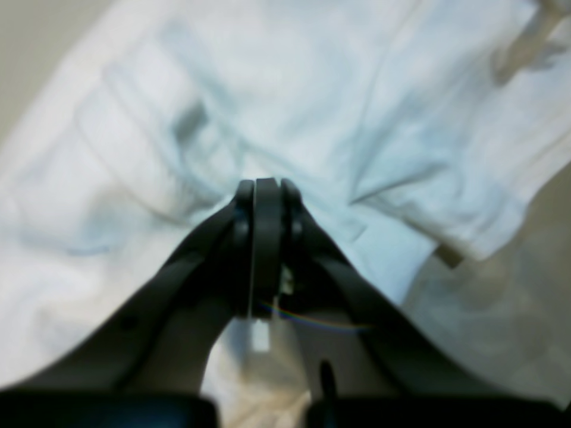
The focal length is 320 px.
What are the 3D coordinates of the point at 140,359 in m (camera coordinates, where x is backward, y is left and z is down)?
(-0.053, 0.025, 0.025)

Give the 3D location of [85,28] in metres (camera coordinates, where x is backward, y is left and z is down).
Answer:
(-0.137, 0.088, -0.082)

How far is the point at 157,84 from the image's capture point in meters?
0.139

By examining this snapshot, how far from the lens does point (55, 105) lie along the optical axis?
13.5 cm

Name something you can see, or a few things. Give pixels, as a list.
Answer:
- t-shirt (297, 107)

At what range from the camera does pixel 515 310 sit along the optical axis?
0.579ft

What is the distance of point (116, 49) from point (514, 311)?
0.235 m

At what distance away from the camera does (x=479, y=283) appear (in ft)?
0.570

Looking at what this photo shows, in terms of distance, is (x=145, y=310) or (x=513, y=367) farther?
(x=513, y=367)

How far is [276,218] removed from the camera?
9.5 centimetres

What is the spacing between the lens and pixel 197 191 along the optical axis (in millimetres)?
138

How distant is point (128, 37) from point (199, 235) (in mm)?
108

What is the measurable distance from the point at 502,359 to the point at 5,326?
0.238 m

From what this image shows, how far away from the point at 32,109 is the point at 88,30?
4.2cm

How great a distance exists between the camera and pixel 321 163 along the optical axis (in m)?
0.149

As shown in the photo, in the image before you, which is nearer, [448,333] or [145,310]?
[145,310]

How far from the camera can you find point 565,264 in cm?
18.2
